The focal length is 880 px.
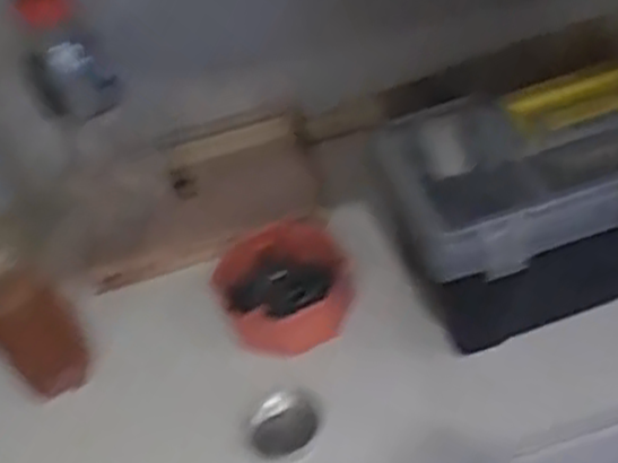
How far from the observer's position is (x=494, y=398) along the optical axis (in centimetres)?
62.5

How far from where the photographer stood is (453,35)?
85.7 cm

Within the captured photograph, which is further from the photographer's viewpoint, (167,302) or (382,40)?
(382,40)

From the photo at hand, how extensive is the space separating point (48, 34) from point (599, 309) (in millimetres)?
470

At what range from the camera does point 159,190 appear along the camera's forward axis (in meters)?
0.802

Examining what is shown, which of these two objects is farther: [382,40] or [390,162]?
[382,40]

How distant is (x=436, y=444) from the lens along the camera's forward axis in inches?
24.38

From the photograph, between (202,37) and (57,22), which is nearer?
(57,22)

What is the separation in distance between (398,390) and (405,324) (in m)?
0.051

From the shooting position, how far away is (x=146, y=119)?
85.5 cm

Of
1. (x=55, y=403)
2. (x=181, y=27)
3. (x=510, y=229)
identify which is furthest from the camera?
(x=181, y=27)

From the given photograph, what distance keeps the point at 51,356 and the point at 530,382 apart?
1.150 feet

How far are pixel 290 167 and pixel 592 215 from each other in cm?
34.6

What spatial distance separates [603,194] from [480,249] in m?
0.087

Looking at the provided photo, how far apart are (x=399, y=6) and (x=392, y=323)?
0.336m

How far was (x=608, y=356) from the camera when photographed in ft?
2.015

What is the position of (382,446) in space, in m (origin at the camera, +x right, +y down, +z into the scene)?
(0.052, 0.154, 0.623)

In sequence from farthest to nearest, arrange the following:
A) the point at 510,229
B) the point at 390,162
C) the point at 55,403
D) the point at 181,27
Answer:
the point at 181,27 → the point at 55,403 → the point at 390,162 → the point at 510,229

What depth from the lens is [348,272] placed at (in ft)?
2.238

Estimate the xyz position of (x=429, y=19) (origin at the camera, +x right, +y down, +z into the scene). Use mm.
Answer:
(117, -206, 843)

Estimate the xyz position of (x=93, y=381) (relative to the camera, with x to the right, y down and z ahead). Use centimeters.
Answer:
(-16.0, 11.3, 68.6)

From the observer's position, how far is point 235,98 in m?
0.883

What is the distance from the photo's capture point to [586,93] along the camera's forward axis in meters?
0.622
